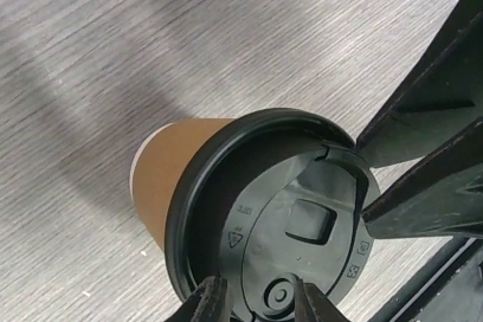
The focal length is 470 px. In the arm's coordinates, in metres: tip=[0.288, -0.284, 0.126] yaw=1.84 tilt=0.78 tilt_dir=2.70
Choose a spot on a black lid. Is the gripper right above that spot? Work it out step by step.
Black lid: pixel (275, 221)
Where the gripper would land: (246, 278)
Error right in the image ~ 0.010 m
Error up in the image ~ 0.018 m
Image right, in the arm's axes = (cos(yaw), sin(yaw)) = (cos(1.84), sin(1.84)) = (-0.266, 0.964)
Image up, in the arm's axes = (-sin(yaw), cos(yaw)) = (-0.964, -0.266)
Move = error right * image right + error up * image up = 0.010 * (-0.266, 0.964) + 0.018 * (-0.964, -0.266) = (-0.020, 0.005) m
Goal = tip + move = (0.288, -0.284) + (-0.020, 0.005) = (0.268, -0.279) m
Length of the move = sqrt((-0.020)**2 + 0.005**2) = 0.021 m
Lined up (within 0.02 m)? 0.021 >= 0.02, so no
